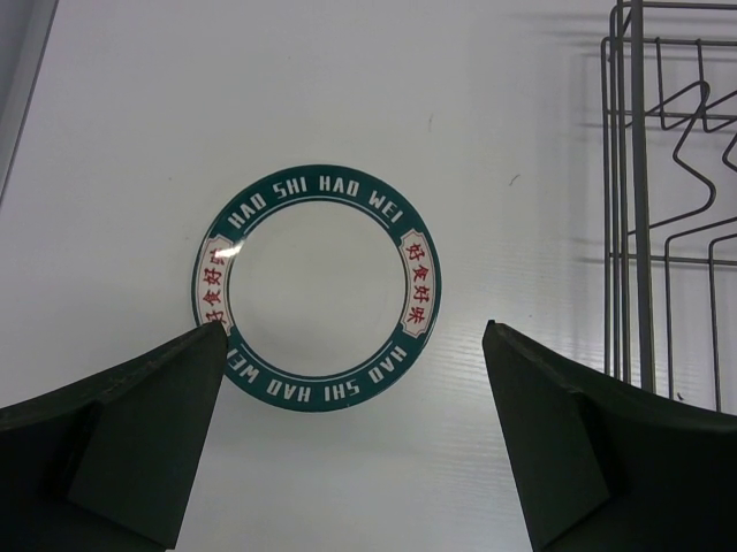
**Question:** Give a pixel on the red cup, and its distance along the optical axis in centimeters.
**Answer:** not visible

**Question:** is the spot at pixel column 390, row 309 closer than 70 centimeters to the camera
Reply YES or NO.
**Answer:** YES

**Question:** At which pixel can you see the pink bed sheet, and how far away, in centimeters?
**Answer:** can't see any pink bed sheet

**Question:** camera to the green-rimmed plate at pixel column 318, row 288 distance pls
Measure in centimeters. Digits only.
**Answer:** 33.6

